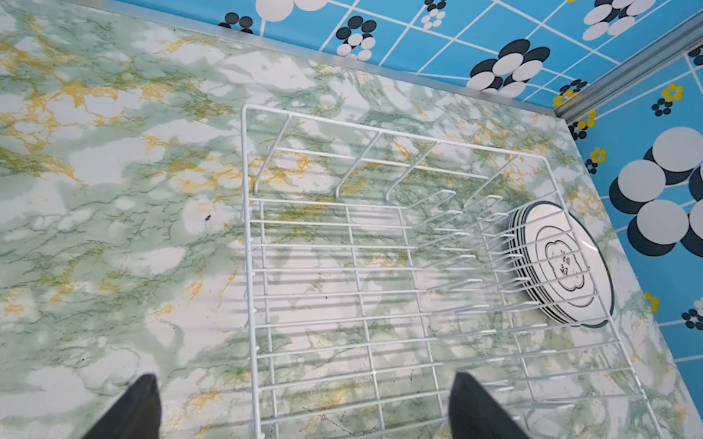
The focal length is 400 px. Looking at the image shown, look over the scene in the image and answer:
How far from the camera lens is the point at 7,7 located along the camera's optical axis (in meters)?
0.370

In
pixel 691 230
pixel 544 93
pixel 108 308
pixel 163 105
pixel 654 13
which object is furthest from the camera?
pixel 544 93

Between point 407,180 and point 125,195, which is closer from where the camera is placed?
point 125,195

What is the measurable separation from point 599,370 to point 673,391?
16.0 cm

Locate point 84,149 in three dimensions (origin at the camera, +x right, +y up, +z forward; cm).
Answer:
(-27.6, 6.8, 37.3)

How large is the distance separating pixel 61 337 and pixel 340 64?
0.500 metres

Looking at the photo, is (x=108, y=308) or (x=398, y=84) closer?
(x=108, y=308)

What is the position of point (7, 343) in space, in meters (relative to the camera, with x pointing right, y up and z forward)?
(-0.277, -0.093, 0.301)

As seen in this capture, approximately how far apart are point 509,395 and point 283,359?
308 mm

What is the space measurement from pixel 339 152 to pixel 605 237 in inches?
21.93

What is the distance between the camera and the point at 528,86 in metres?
0.851

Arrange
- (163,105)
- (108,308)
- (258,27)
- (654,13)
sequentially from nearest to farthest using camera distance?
(108,308), (163,105), (258,27), (654,13)

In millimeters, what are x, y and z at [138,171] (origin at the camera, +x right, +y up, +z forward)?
(-228, 49, 396)

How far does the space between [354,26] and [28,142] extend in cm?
46.5

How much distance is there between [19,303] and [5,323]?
0.052ft

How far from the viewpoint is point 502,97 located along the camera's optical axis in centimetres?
86.5

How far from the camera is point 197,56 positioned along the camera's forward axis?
0.480m

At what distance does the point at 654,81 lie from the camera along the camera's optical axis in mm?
829

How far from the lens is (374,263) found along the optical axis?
1.705ft

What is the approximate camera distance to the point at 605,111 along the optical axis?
2.957ft

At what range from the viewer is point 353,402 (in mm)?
443

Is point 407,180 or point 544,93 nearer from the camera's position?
point 407,180

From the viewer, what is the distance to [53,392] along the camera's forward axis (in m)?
0.309
